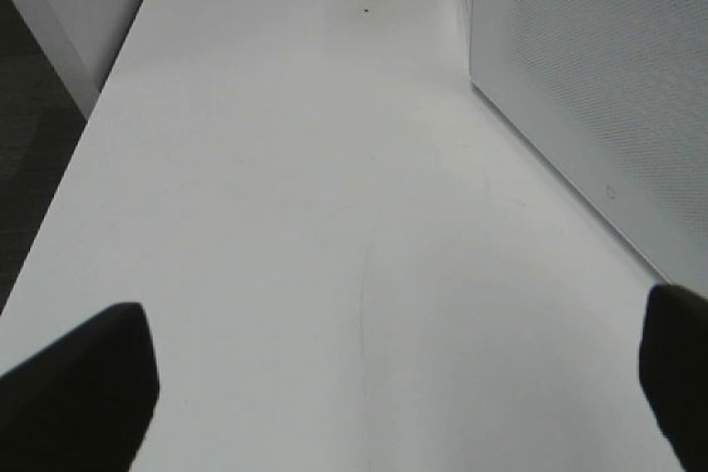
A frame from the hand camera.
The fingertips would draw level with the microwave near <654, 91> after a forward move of 23.8 cm.
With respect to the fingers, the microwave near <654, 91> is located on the right.
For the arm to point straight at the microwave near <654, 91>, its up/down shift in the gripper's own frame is 0.8 cm up.
